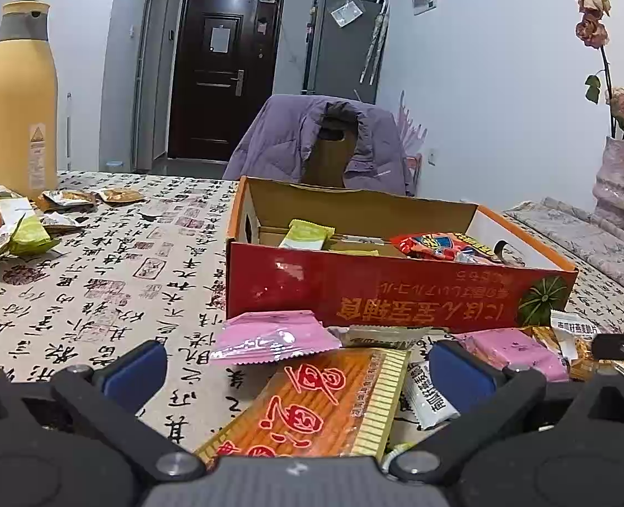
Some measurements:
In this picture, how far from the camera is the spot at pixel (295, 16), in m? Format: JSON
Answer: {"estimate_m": 4.22}
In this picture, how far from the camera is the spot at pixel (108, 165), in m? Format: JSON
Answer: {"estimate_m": 2.70}
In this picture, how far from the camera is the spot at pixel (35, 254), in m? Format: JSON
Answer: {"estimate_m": 0.36}
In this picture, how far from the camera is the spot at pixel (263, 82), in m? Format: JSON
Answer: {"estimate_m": 4.51}
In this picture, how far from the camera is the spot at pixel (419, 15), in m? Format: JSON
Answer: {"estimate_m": 2.19}
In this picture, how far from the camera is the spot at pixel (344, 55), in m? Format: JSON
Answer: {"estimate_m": 2.92}
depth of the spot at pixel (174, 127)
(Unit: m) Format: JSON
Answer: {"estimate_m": 4.50}
